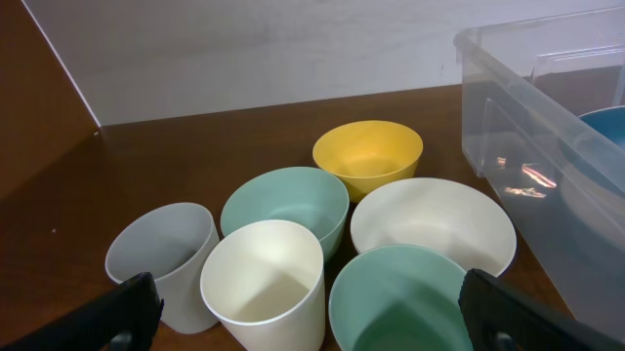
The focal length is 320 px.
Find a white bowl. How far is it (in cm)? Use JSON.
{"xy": [428, 213], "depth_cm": 29.5}
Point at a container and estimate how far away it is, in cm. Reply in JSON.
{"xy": [543, 69], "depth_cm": 35.3}
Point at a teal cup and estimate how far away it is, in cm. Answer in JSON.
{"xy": [394, 308], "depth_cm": 21.2}
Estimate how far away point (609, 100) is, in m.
0.369
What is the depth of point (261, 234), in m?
0.222
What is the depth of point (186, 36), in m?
0.555
